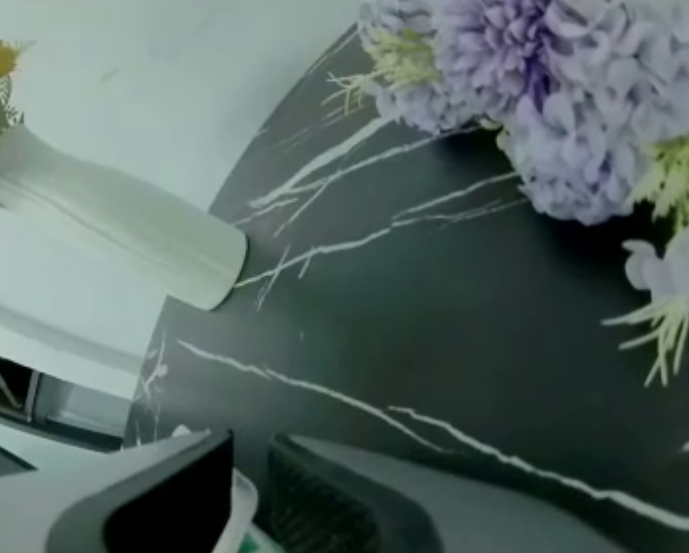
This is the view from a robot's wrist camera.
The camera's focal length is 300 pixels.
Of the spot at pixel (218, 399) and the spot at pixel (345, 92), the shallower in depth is the spot at pixel (218, 399).
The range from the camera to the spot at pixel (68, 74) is 0.261 m.
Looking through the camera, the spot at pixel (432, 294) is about 0.127 m away.
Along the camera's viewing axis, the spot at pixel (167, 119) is 0.366 m out.
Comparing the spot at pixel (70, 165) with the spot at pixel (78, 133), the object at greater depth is the spot at pixel (78, 133).
